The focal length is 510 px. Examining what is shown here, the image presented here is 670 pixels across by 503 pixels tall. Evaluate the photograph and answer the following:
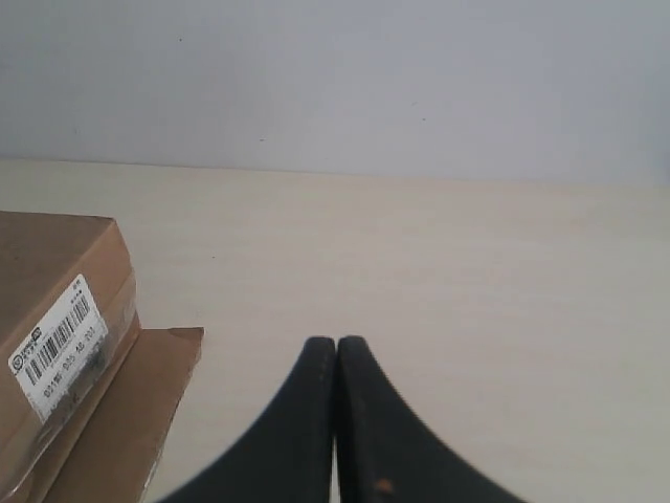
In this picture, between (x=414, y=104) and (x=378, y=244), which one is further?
(x=414, y=104)

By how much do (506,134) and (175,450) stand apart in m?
0.519

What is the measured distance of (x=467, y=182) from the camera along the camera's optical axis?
2.225ft

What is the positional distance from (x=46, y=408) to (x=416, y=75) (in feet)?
1.639

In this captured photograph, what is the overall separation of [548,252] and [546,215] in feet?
0.285

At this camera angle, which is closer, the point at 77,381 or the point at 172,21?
the point at 77,381

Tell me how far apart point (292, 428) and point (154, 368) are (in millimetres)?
321

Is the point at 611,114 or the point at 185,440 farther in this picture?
the point at 611,114

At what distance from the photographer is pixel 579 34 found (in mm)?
572

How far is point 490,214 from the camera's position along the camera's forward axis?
604mm

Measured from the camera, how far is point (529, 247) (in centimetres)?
54.1

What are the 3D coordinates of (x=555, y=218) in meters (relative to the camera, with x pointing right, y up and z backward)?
(0.256, 0.015, -0.598)

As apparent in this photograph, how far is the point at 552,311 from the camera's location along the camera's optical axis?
1.467 feet

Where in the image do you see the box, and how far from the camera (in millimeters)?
(48, 258), 311 millimeters

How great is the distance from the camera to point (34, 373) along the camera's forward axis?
0.872ft

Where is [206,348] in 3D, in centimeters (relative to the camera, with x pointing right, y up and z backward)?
(-9.7, -9.0, -39.6)

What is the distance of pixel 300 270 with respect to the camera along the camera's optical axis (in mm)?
491

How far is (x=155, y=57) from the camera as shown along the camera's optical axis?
61.7 centimetres
